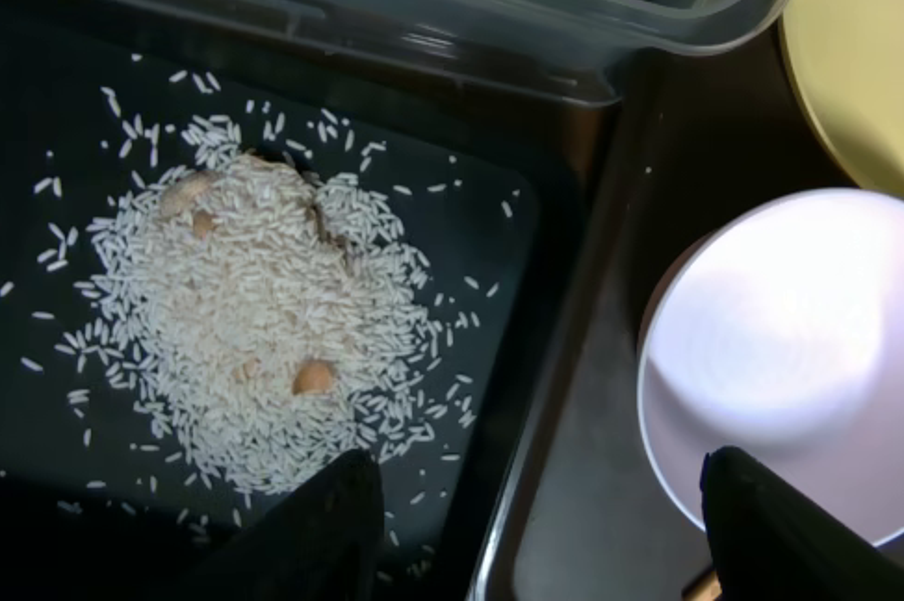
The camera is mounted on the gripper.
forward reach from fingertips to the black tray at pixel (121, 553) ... 7.8 centimetres
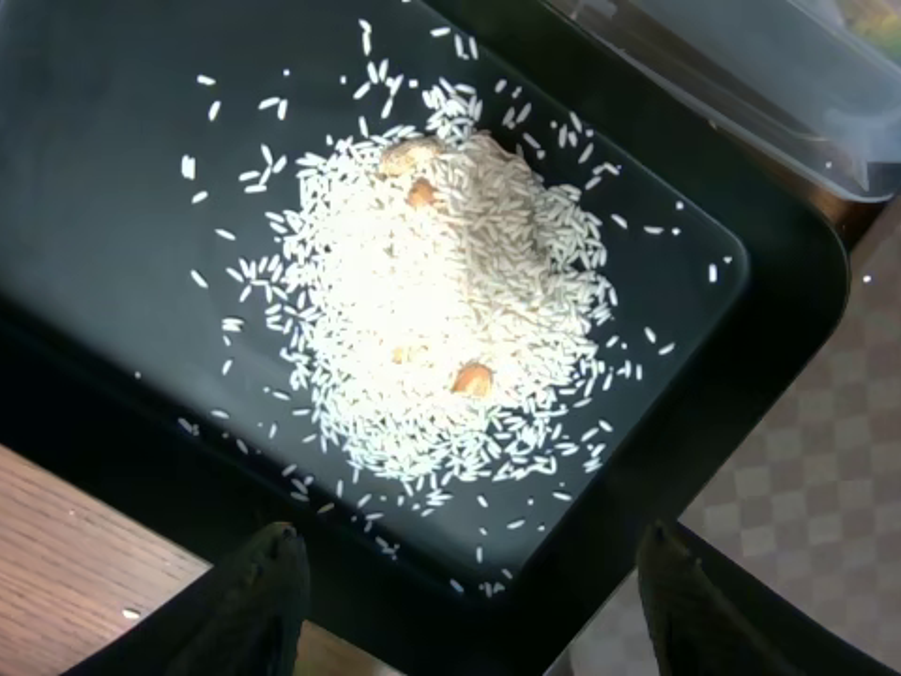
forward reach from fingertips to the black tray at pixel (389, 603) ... 8.3 centimetres
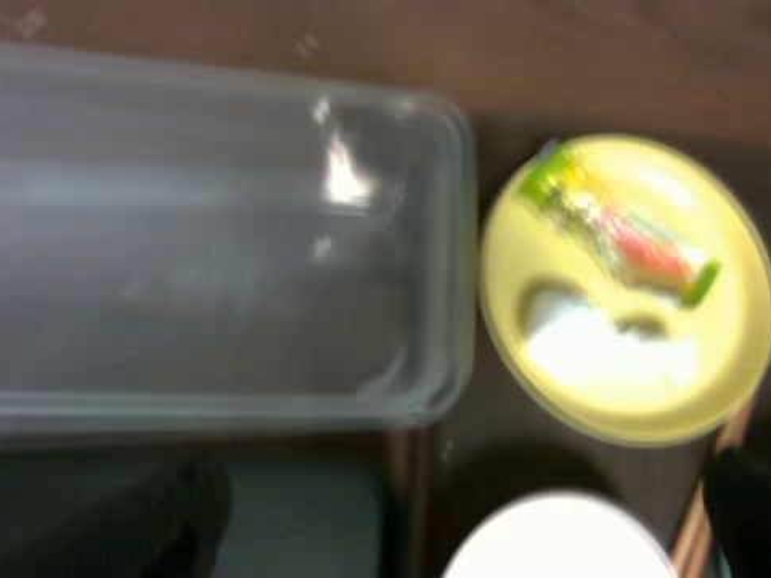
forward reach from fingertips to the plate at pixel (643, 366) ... 18.9 centimetres
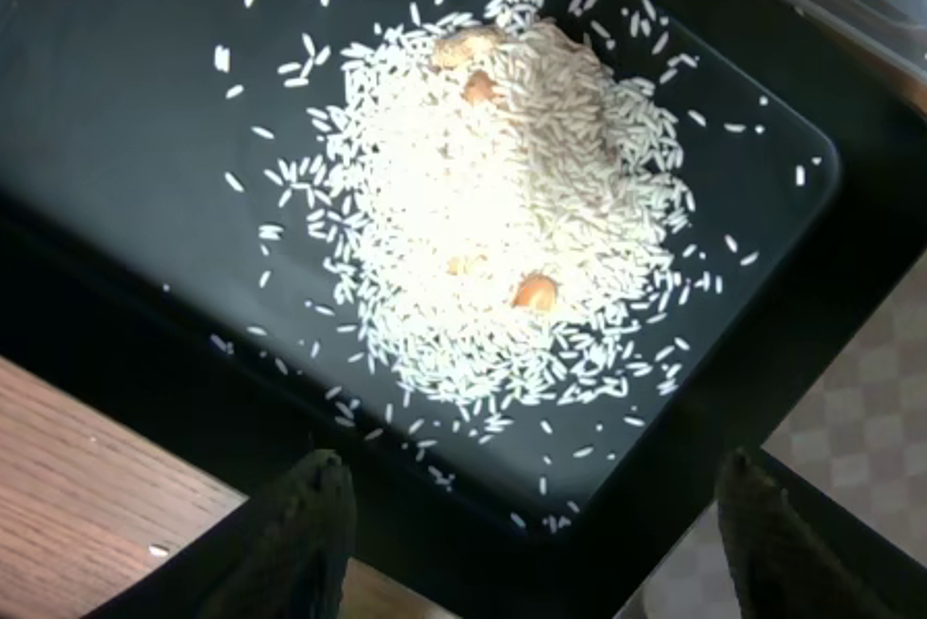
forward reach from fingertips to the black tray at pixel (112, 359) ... 9.1 centimetres
